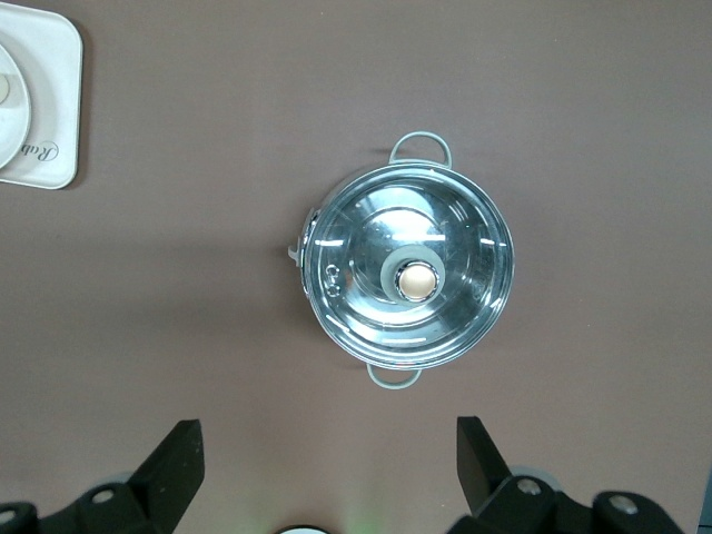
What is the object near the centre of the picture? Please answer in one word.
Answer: Pot
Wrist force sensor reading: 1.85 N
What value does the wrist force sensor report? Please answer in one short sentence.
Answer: The wrist force sensor reports 1.85 N.
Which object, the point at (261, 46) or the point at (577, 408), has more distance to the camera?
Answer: The point at (577, 408), it's more distant.
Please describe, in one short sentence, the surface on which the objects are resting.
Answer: The objects are resting on a plain, smooth, brownish-grey surface.
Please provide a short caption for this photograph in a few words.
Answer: Lidded metal pot below robot gripper
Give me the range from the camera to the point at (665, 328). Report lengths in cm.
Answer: The camera is 66.3 cm from the point at (665, 328).
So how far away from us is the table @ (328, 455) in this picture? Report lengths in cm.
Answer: Around 68.1 cm.
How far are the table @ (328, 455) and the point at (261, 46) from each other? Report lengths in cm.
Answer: About 60.7 cm.
